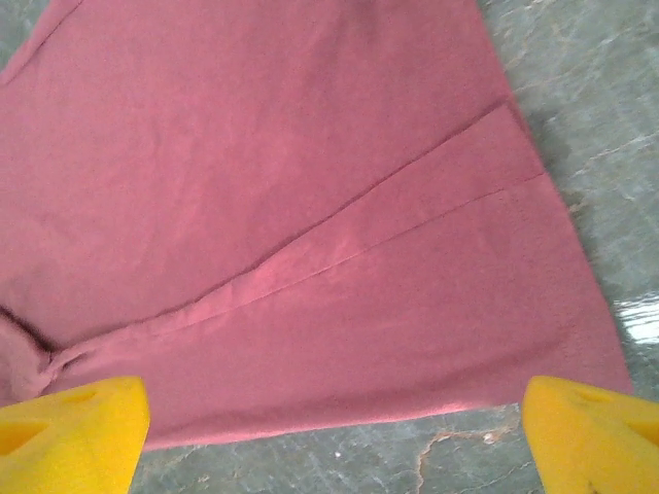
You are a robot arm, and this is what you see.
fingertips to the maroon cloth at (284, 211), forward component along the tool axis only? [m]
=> 0.147 m
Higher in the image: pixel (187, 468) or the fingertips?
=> The fingertips
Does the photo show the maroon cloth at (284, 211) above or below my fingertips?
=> Above
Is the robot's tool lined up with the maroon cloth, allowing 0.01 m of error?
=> No
